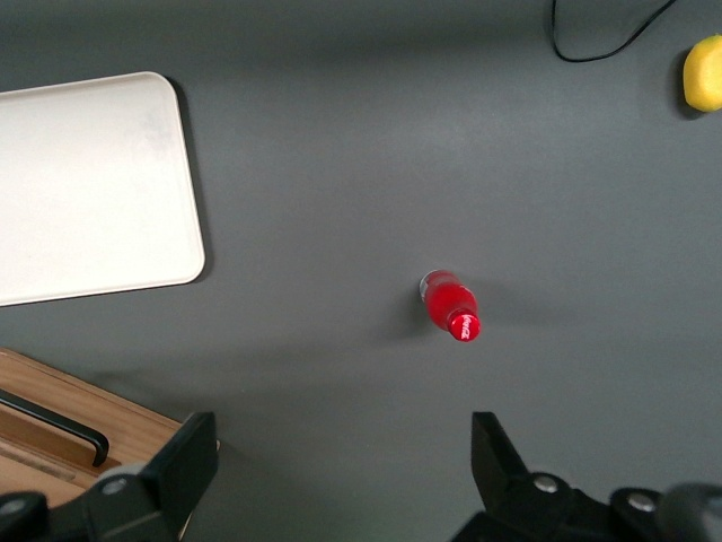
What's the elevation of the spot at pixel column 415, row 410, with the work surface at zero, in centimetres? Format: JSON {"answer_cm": 0.0}
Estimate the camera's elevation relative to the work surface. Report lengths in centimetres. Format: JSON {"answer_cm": 57.3}
